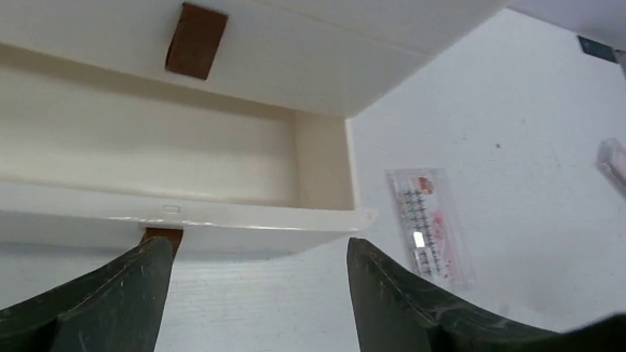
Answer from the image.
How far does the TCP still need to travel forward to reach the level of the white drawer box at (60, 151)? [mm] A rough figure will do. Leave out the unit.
116
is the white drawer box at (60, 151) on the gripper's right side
no
